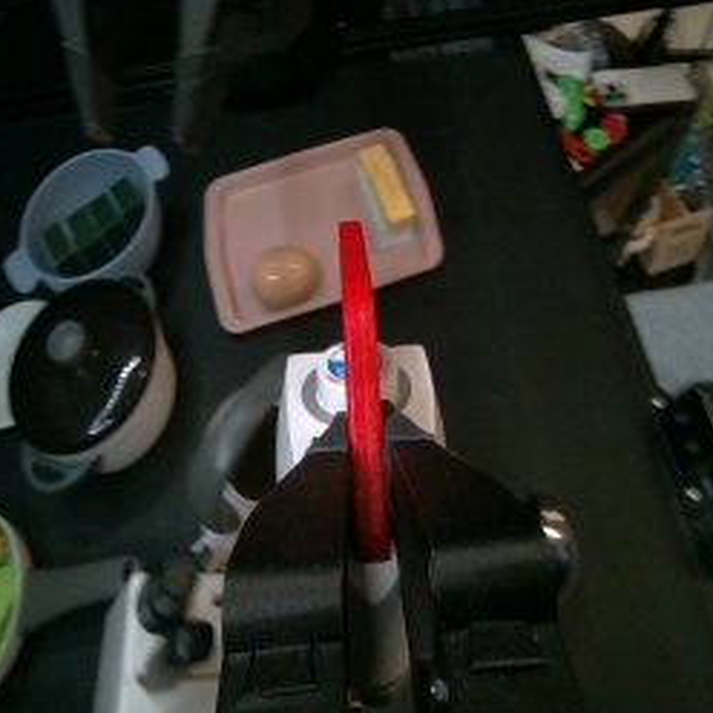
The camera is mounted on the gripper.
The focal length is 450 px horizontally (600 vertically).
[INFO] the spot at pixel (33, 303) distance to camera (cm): 43.0
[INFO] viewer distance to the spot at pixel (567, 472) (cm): 36.6
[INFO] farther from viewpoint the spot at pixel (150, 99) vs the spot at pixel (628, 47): spot at pixel (628, 47)
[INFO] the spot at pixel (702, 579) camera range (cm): 33.6
